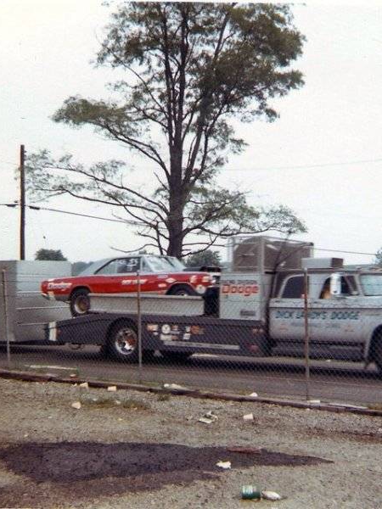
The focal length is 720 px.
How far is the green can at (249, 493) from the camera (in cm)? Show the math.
Opposite edges: (240, 492), (261, 492)
Real span ≈ 16.2 cm
Span in the image = 261 - 240 = 21 px
Distance from the camera = focal length · real span / span in the image = 720 · 16.2 / 21 = 555.4 cm
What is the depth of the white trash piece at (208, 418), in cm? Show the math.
Opposite edges: (200, 422), (213, 411)
Real span ≈ 20.7 cm
Span in the image = √((213 - 200)² + (422 - 411)²) = 17 px
Distance from the camera = focal length · real span / span in the image = 720 · 20.7 / 17 = 876.7 cm
